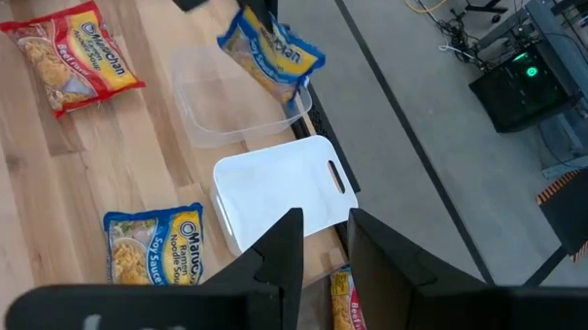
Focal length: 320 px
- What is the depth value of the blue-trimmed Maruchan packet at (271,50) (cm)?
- Roughly 41.3 cm.
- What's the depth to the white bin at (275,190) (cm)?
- Maybe 51.3 cm.
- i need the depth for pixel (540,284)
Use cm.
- Depth: 188.2 cm.
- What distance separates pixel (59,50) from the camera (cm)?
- Somewhere near 41.9 cm.
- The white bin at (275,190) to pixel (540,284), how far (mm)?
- Just about 2183 mm.
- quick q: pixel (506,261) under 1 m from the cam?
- No.
